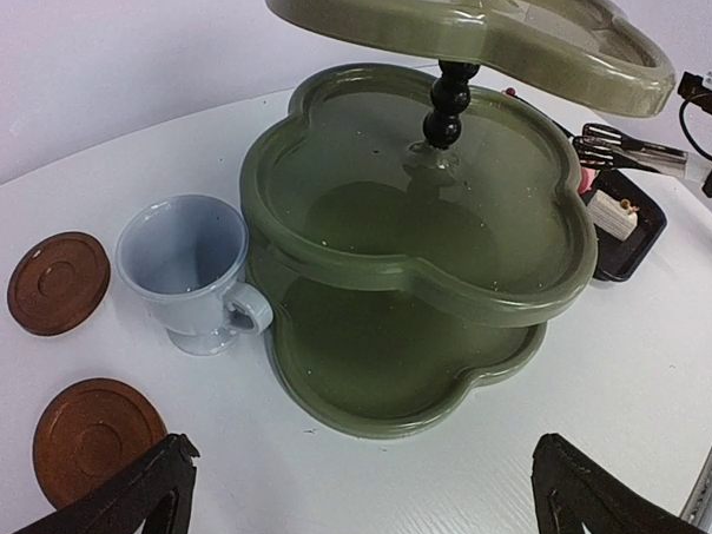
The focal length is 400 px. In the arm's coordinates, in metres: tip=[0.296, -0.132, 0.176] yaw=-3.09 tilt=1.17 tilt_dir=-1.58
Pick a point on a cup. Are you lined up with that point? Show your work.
Cup: pixel (182, 250)
Where the gripper would land if it went straight down: (325, 514)
Offset right in the image ~ -0.120 m
Offset up in the image ~ 0.163 m
Image right, in the arm's axes = (cos(yaw), sin(yaw)) = (cos(-3.09), sin(-3.09)) = (-0.999, -0.052)
Image up, in the arm's axes = (-sin(yaw), cos(yaw)) = (0.052, -0.999)
Move = offset right * image right + offset up * image up = -0.120 * (-0.999, -0.052) + 0.163 * (0.052, -0.999) = (0.128, -0.157) m
Target = tip + move = (0.296, -0.132) + (0.128, -0.157) = (0.424, -0.289) m
Distance to move = sqrt(0.128**2 + (-0.157)**2) = 0.203 m
Lined up (within 0.02 m)? 0.203 >= 0.02, so no
